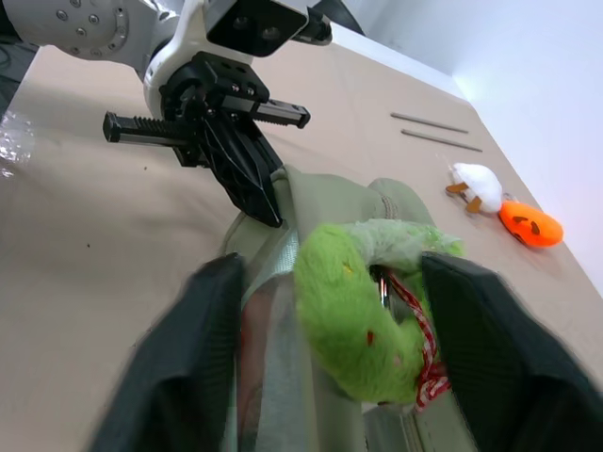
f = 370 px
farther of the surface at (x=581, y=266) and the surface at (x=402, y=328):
The surface at (x=581, y=266)
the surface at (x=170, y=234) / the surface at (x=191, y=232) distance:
1.8 cm
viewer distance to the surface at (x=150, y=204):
30.8 cm
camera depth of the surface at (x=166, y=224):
30.2 cm
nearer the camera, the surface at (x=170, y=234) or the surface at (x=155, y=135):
The surface at (x=155, y=135)
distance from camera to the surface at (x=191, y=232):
30.9 cm
